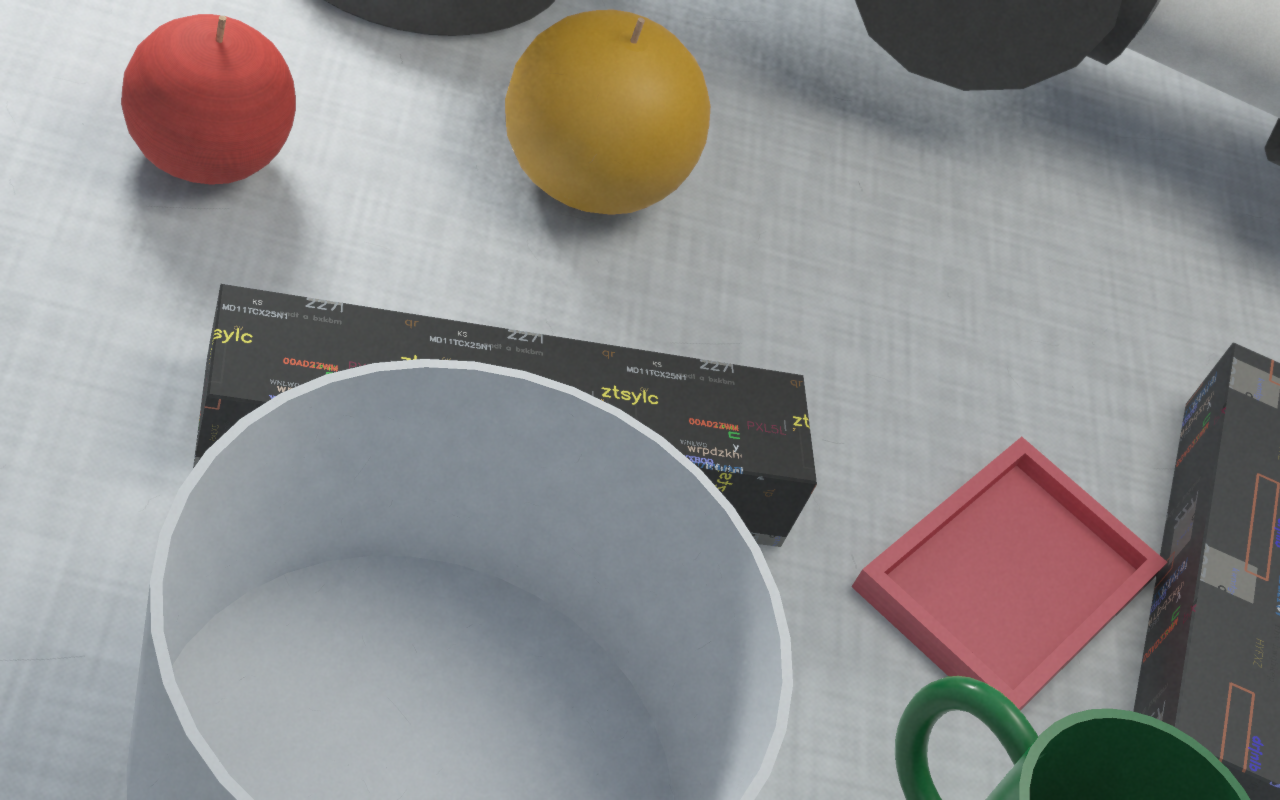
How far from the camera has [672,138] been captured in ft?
2.380

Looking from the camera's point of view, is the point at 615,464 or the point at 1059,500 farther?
the point at 1059,500

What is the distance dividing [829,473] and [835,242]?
0.119 meters

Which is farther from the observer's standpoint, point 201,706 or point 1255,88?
point 1255,88

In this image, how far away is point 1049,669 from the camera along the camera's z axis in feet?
2.212

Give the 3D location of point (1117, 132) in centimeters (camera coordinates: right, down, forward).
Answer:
(21.3, -11.9, 89.5)

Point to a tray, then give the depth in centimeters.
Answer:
(1010, 575), 70.6 centimeters

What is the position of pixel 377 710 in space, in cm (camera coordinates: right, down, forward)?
(-7.8, 9.3, 60.0)

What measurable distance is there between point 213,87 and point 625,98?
0.144 m

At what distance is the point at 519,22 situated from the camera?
81.9 centimetres

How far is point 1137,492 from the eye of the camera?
755mm

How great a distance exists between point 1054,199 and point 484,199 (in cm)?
25.4

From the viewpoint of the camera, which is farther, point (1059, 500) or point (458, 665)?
point (1059, 500)

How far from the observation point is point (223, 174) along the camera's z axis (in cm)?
69.9

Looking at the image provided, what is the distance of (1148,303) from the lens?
0.826 meters

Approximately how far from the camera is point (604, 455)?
589 millimetres

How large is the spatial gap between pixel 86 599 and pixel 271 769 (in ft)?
0.259

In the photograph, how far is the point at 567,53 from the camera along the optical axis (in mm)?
721
